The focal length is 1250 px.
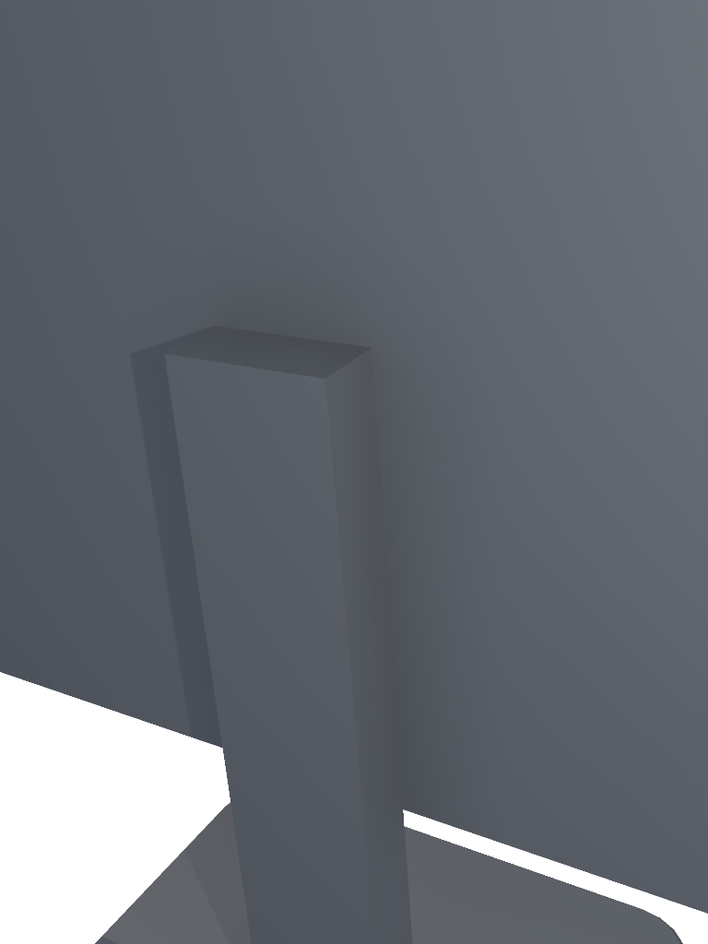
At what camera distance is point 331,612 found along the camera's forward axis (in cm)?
37.1

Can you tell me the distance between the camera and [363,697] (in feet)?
1.271

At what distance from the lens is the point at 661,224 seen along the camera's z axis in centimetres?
29.7

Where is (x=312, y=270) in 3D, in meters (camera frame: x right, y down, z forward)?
(-0.012, -0.057, 0.355)

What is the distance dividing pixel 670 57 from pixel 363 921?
0.963ft

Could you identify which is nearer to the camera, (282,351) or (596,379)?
(596,379)

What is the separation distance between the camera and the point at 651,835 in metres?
0.378

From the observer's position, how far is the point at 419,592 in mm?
385

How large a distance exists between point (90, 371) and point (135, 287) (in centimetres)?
4.1

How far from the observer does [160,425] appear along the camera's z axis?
413 mm

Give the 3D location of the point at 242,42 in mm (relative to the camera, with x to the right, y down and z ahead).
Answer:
(-30, -116, 335)

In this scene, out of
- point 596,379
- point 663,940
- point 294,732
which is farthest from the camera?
point 663,940

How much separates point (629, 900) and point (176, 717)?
0.696 ft

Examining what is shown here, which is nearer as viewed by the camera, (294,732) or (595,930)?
(294,732)

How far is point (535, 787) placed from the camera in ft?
1.294

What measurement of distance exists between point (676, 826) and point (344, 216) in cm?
20.4

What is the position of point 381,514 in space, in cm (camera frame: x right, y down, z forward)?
(0.8, 1.3, 37.7)

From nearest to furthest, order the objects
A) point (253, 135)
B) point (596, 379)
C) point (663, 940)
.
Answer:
point (596, 379) < point (253, 135) < point (663, 940)

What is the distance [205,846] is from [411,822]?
0.096 meters

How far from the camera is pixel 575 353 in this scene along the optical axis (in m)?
0.323

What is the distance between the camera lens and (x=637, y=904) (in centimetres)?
52.7

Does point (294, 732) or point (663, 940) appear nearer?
point (294, 732)
